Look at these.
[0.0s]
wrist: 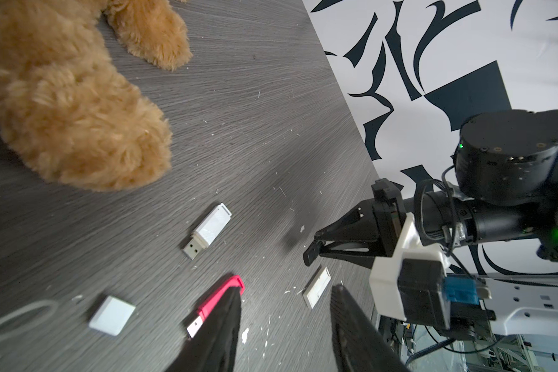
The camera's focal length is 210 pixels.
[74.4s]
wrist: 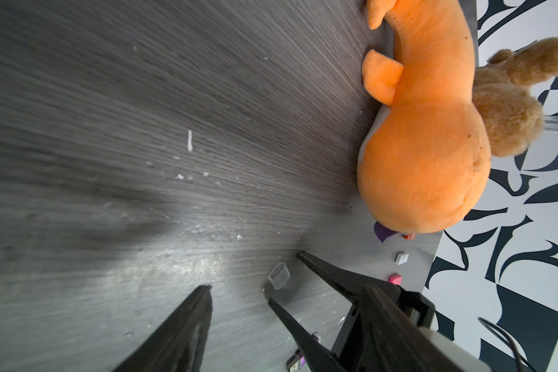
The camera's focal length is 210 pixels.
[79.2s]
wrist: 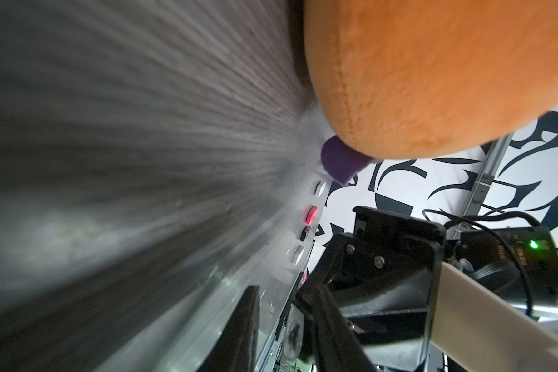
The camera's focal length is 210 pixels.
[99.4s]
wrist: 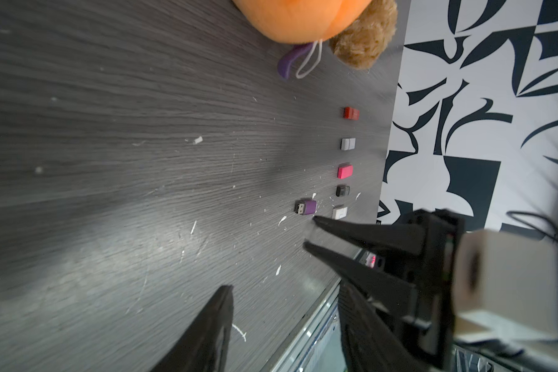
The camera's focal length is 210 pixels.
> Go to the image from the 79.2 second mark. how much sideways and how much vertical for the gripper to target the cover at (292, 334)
right by 0.5 cm, then down by 1.8 cm
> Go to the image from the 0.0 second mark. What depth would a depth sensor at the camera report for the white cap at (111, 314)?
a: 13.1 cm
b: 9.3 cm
a
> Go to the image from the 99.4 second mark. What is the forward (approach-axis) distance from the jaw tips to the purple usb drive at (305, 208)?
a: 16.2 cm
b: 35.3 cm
a
